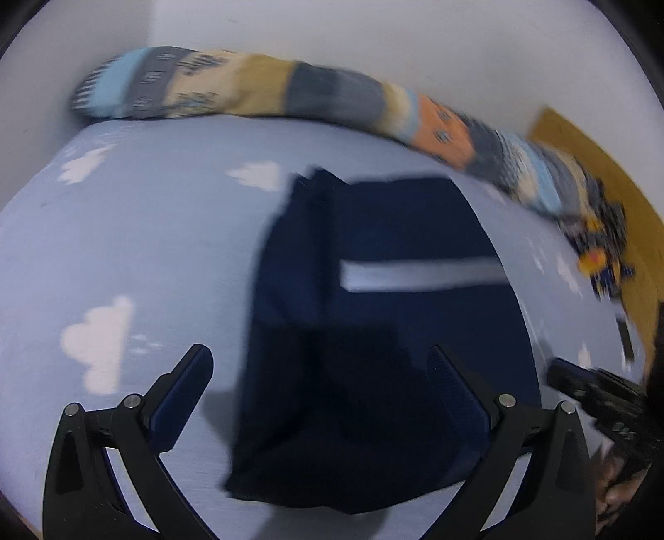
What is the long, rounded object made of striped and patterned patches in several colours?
It looks like a fabric bolster or bed bumper.
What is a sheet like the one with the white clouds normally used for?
It is normally used to cover a mattress so that someone can sleep on it.
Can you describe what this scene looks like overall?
A folded piece of dark navy fabric with a pale stripe lies on a light blue sheet printed with white clouds. A long, multicoloured patchwork bolster runs along the far edge, next to a pale wall. Two dark gripper fingers with blue pads reach in from the bottom, and another dark device is partly visible on the right.
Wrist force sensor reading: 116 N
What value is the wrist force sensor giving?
The wrist force sensor reads 116 N.
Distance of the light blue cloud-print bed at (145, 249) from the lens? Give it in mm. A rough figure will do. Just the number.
225
